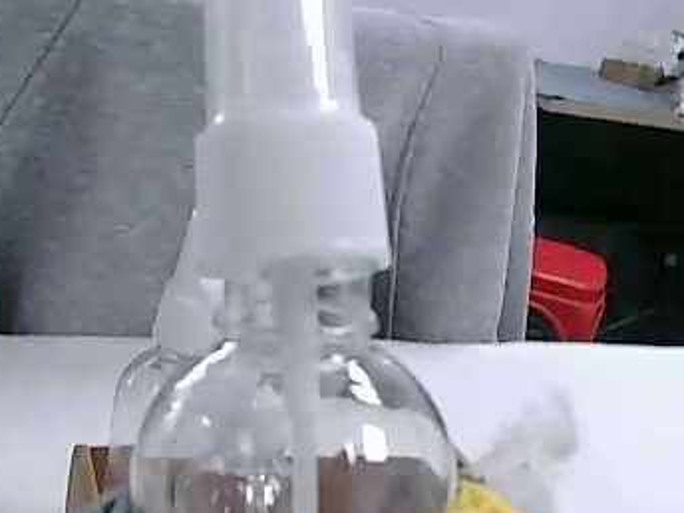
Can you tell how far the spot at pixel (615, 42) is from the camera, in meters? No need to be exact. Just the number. 2.15
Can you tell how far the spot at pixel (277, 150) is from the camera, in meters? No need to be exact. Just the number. 0.10
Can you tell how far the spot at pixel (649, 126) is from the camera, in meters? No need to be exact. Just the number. 1.88
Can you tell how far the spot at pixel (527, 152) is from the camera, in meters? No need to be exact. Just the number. 0.56
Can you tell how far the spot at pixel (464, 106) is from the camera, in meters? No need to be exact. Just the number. 0.52
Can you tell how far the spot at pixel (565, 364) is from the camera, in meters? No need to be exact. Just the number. 0.58
